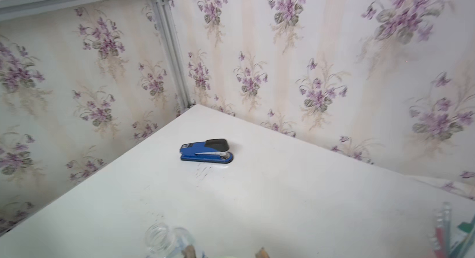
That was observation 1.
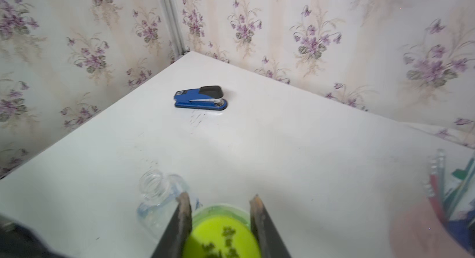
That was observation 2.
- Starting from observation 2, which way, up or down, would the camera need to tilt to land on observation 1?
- up
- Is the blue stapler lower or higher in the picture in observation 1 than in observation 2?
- lower
